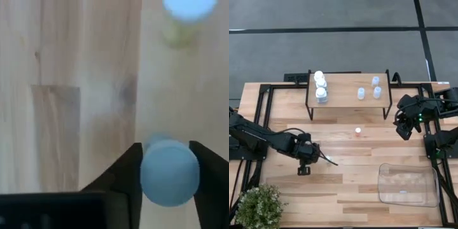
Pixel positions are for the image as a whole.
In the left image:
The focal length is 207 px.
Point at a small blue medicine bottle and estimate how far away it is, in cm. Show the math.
Pixel: (168, 175)
Endpoints: (163, 206), (177, 140)
Span in the image = sqrt((177 - 163)^2 + (206 - 140)^2) = 67 px
Physical span: about 2.7 cm
Distance = focal length * physical span / span in the image = 207 * 2.7 / 67 = 8.3 cm
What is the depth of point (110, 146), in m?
0.16
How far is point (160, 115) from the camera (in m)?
0.16
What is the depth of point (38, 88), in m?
0.16
